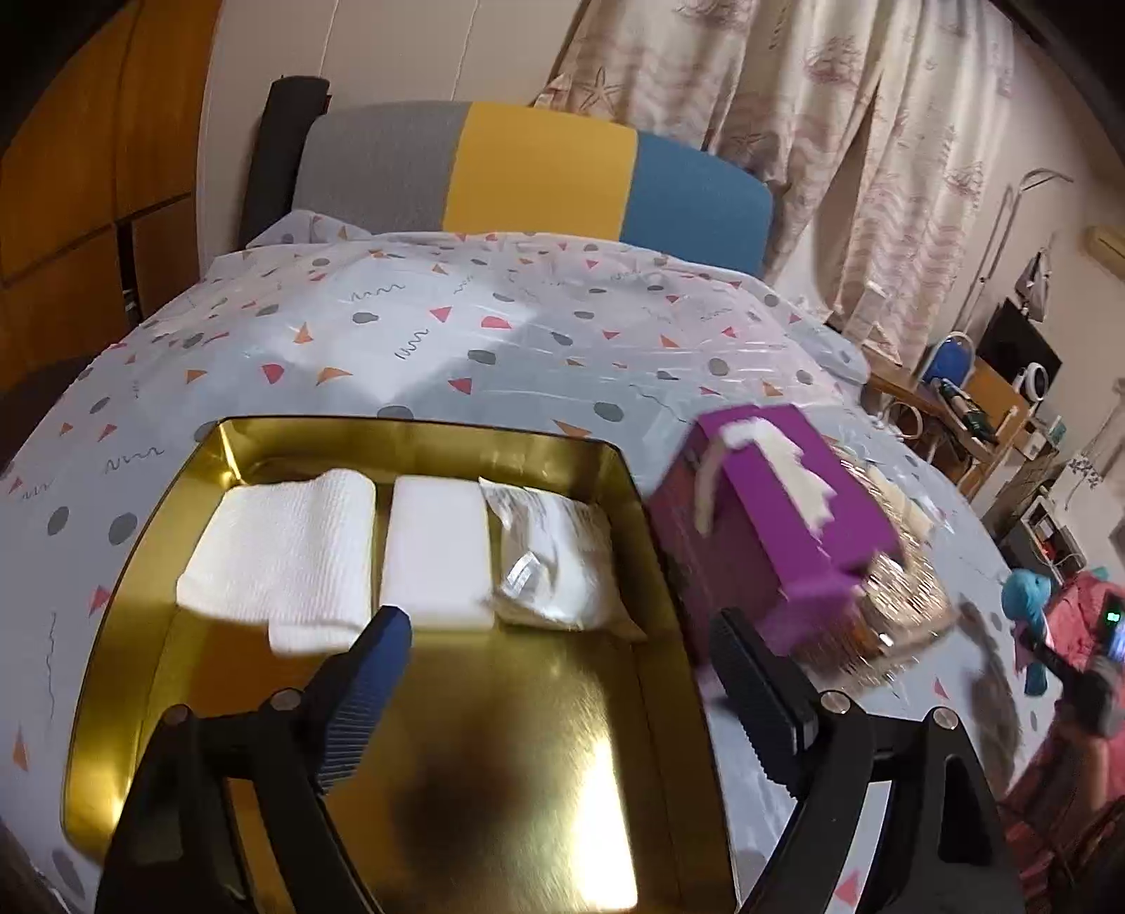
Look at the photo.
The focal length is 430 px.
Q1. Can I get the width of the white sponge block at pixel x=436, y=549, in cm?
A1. approx. 5.9cm

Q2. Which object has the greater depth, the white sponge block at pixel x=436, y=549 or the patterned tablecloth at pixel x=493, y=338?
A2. the patterned tablecloth

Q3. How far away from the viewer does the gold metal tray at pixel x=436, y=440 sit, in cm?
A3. approx. 26.8cm

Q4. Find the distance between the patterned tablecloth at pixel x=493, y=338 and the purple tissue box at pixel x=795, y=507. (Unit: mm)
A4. approx. 405mm

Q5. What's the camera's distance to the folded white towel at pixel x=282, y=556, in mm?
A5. approx. 209mm

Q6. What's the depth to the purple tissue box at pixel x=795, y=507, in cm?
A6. approx. 15.2cm

